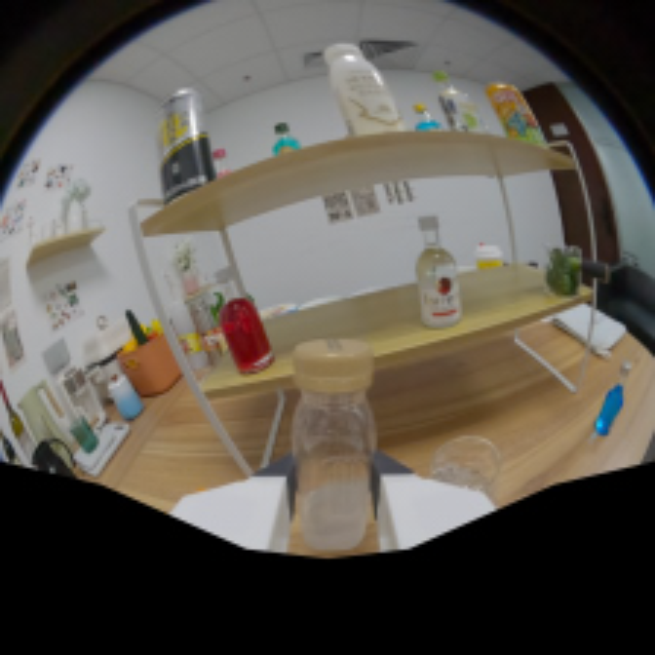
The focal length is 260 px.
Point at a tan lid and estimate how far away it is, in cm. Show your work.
Location: (326, 364)
Opposite edges: (293, 366), (372, 366)
Span in pixels = 372 - 293 = 79 px
True span ≈ 3.0 cm
Distance from the camera = focal length × true span / span in pixels = 260 × 3.0 / 79 = 9.9 cm
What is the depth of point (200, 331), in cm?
64.9
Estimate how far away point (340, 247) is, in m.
1.937
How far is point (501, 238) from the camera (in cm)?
183.6
